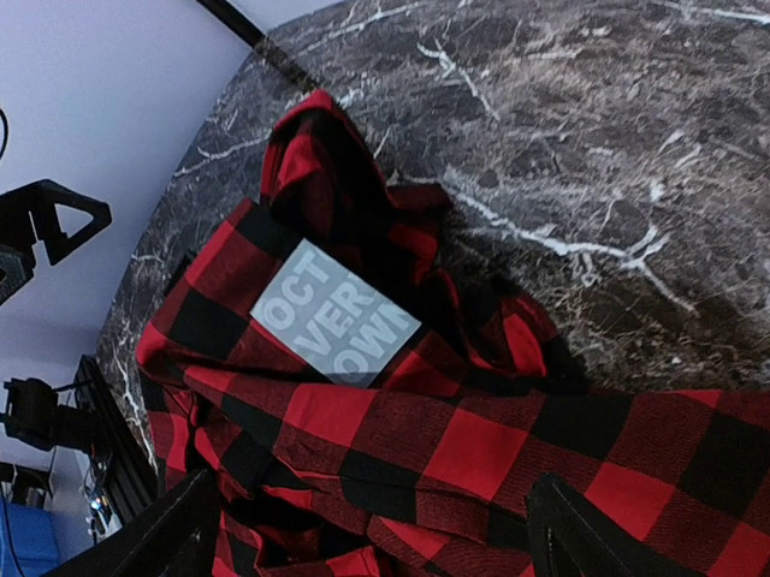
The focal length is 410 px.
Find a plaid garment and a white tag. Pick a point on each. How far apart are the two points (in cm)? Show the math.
Plaid garment: pixel (402, 475), depth ≈ 17.7 cm
White tag: pixel (317, 307), depth ≈ 19.7 cm
Difference in the image plane ≈ 8.7 cm
Depth difference = 19.7 − 17.7 = 2.0 cm
Total distance = √(difference in the image plane² + depth difference²) = √(8.7² + 2.0²) = 8.9 cm
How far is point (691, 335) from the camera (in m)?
0.164
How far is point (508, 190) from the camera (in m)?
0.258
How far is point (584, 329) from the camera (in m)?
0.200
